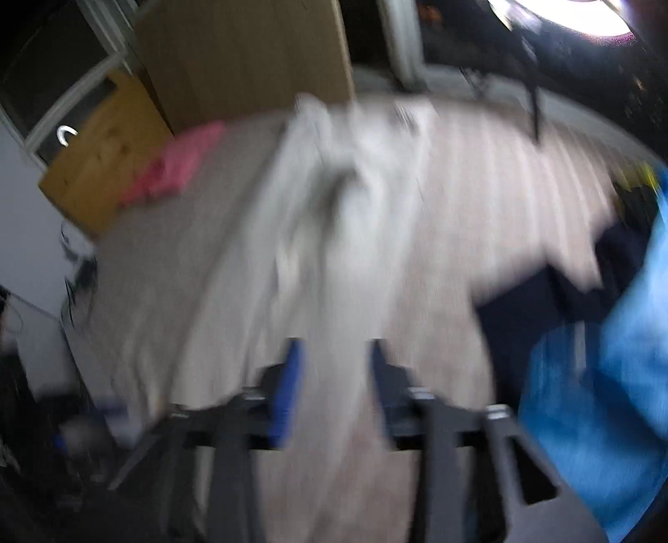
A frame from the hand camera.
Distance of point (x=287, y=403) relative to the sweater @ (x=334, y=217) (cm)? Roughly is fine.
17 centimeters
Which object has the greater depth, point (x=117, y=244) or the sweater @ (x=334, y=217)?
Point (x=117, y=244)
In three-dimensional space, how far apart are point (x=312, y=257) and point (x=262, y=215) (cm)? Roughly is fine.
8 centimeters
